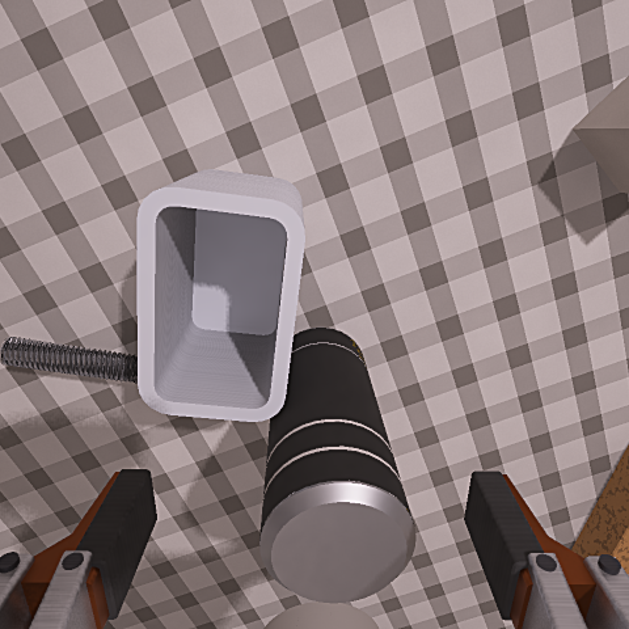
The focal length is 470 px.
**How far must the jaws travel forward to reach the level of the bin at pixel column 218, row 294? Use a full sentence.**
Projected onto the approach axis, the distance from the fingertips to the bin at pixel column 218, row 294 comes to 12.9 centimetres.

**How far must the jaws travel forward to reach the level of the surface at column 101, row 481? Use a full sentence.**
Projected onto the approach axis, the distance from the fingertips to the surface at column 101, row 481 comes to 12.8 centimetres.

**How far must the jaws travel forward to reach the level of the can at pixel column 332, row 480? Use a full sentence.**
Projected onto the approach axis, the distance from the fingertips to the can at pixel column 332, row 480 comes to 0.5 centimetres.

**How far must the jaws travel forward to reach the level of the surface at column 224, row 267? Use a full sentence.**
Projected onto the approach axis, the distance from the fingertips to the surface at column 224, row 267 comes to 12.9 centimetres.

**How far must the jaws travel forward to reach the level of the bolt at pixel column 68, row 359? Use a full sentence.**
Projected onto the approach axis, the distance from the fingertips to the bolt at pixel column 68, row 359 comes to 10.7 centimetres.

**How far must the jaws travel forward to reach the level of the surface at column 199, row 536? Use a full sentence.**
Projected onto the approach axis, the distance from the fingertips to the surface at column 199, row 536 comes to 13.0 centimetres.

